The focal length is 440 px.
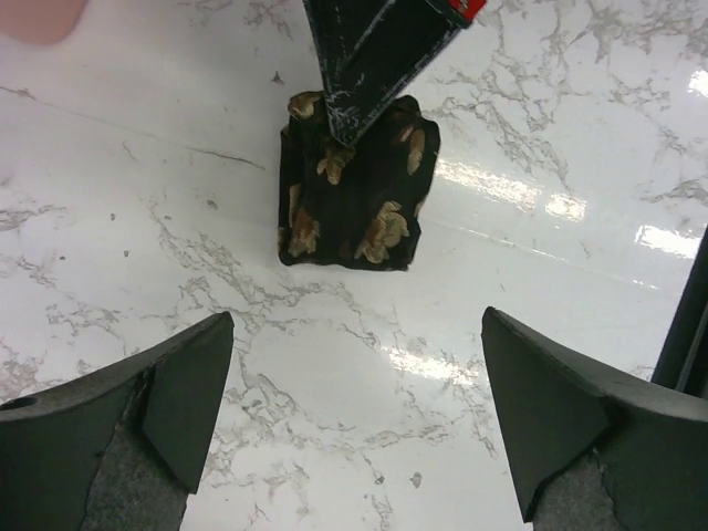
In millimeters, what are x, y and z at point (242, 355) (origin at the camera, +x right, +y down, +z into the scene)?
(-74, 56, 274)

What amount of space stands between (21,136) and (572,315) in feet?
1.178

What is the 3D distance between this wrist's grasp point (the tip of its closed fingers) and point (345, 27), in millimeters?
112

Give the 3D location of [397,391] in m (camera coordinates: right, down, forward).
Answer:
(0.024, 0.081, 0.286)

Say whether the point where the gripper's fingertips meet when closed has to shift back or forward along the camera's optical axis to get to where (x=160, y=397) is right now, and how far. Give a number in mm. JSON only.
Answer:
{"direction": "back", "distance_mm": 53}

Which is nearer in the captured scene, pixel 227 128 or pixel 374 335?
pixel 227 128

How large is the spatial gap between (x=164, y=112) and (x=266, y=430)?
207mm

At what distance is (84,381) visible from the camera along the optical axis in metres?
0.088

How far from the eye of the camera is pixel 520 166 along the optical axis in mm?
277

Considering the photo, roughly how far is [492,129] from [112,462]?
0.865 ft

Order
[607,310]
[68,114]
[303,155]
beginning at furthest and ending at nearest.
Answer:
1. [607,310]
2. [68,114]
3. [303,155]

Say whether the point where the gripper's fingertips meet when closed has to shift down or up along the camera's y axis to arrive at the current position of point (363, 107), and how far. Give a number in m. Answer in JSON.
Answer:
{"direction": "up", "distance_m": 0.087}

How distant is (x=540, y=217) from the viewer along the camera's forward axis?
0.925 ft

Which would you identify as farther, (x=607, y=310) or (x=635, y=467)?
(x=607, y=310)

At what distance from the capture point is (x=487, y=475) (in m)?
0.298

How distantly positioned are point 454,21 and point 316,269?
167 mm

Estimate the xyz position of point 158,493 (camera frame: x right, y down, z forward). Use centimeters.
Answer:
(-4.5, 5.0, 9.6)

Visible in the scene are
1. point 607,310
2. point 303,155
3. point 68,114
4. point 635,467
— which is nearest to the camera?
point 635,467

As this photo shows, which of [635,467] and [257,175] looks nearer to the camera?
[635,467]

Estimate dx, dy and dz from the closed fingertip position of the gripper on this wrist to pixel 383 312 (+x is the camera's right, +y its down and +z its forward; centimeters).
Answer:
(1.6, 1.0, 13.0)

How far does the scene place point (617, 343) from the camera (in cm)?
29.6

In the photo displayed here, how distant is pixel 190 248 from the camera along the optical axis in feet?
0.867

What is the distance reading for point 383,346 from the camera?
0.281 meters

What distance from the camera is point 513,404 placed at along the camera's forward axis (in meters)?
0.119

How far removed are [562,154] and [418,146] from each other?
13.6 centimetres

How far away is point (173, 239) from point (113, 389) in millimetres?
198

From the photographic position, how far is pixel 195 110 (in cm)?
25.6
